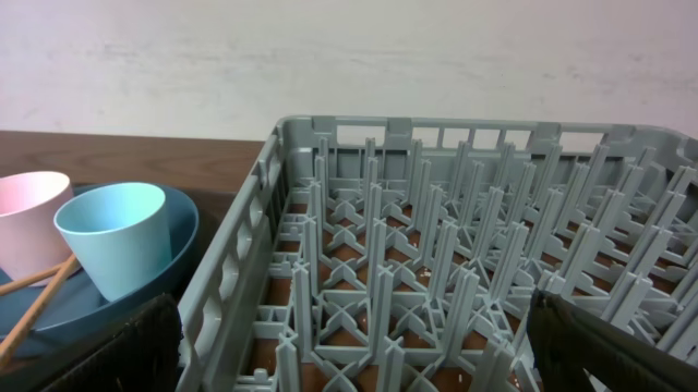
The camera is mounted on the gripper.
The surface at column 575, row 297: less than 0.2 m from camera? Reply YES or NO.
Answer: NO
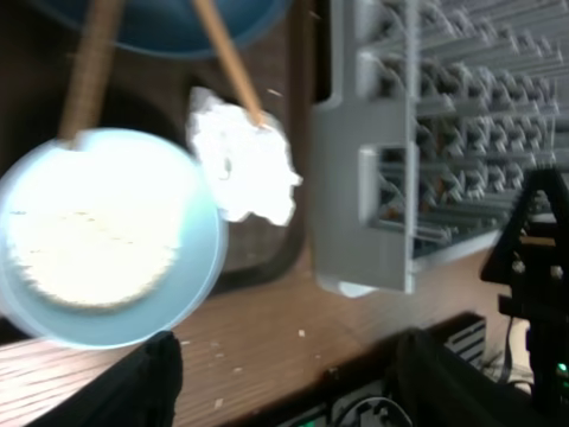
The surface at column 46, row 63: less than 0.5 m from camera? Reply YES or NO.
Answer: YES
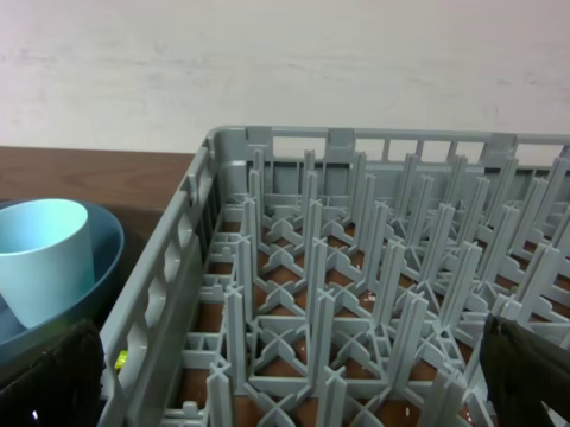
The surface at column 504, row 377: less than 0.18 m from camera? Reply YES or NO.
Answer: YES
